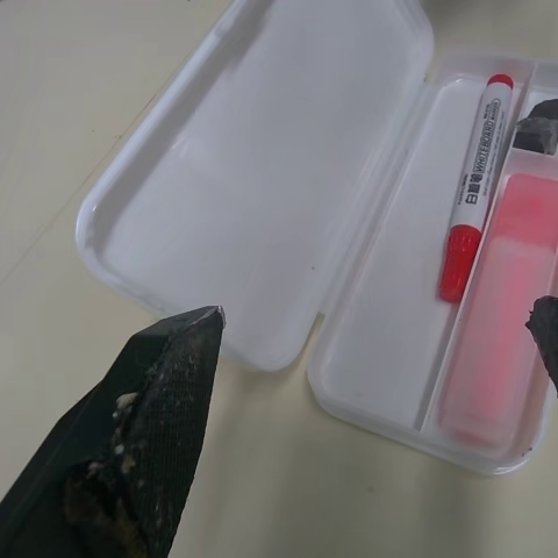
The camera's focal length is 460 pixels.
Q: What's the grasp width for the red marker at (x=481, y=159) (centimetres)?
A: 1.4 cm
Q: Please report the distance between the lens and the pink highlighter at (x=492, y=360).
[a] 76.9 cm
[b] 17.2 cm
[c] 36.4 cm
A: b
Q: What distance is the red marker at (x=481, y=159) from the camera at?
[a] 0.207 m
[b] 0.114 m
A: a
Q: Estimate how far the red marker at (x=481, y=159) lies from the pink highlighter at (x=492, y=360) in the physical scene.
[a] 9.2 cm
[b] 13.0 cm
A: a
